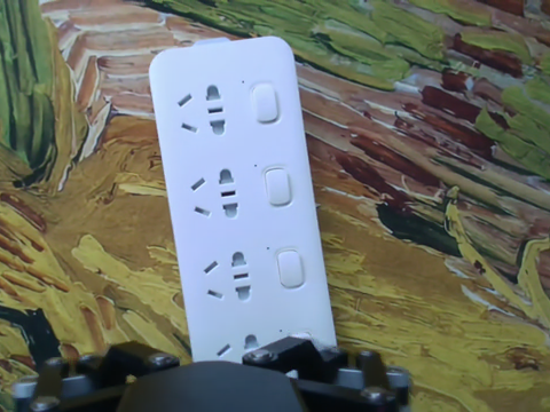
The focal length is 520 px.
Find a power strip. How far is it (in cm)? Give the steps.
Position in the image: (222, 80)
Edge pixels: (169, 209), (311, 187)
Size in the image = √((311 - 169)² + (209 - 187)²) = 144 px
Real size ≈ 7.1 cm
Distance = focal length · real size / size in the image = 520 · 7.1 / 144 = 25.6 cm
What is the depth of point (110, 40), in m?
0.274
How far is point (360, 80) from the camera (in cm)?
28.5
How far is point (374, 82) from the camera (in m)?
0.286
